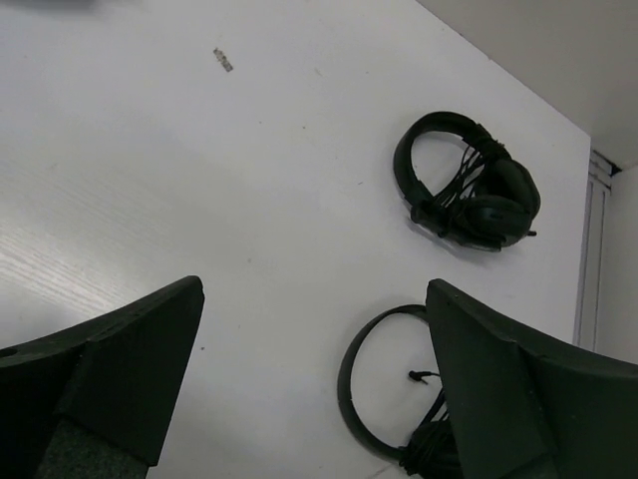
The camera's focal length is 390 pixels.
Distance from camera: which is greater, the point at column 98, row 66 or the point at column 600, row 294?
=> That would be the point at column 600, row 294.
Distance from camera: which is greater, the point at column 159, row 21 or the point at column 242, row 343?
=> That would be the point at column 159, row 21.
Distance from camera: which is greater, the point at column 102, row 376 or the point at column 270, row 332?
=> That would be the point at column 270, row 332.
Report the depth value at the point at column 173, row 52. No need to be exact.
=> Somewhere near 411 millimetres.
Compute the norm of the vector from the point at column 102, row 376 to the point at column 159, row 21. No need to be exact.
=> That's roughly 442 millimetres.
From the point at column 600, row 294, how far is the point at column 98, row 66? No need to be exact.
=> Somewhere around 721 millimetres.
